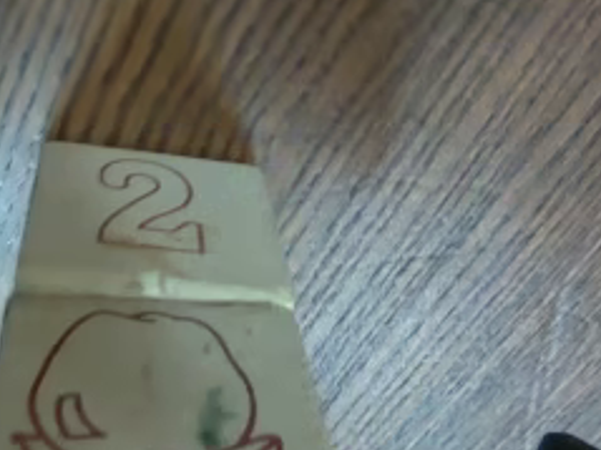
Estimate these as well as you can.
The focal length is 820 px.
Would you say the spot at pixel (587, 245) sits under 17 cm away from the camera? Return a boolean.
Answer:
True
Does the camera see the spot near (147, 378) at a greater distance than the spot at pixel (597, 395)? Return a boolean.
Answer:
False
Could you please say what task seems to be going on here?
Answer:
The camera seems to be viewing a pale item with drawings on it, perhaps to handle it, but the exact task isn't clear from this photo.
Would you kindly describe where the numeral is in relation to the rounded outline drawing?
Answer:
The numeral 2 is above the rounded outline drawing in the photo, on the other side of a pale horizontal seam.
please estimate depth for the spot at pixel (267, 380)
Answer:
8.3 cm
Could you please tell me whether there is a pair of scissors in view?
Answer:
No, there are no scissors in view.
